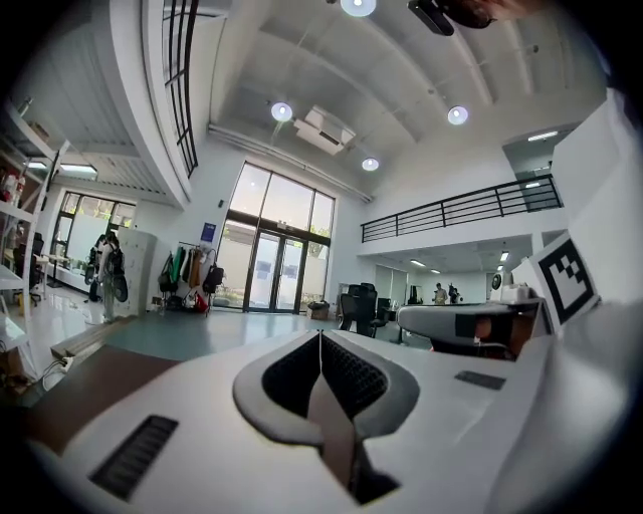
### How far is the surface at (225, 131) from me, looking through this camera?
315.8 cm

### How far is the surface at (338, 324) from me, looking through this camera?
418.8 cm

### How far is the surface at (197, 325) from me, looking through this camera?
224.0 cm

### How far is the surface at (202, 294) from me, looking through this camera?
300.5 cm

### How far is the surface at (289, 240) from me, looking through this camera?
490.2 cm

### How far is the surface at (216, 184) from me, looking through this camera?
346.4 cm

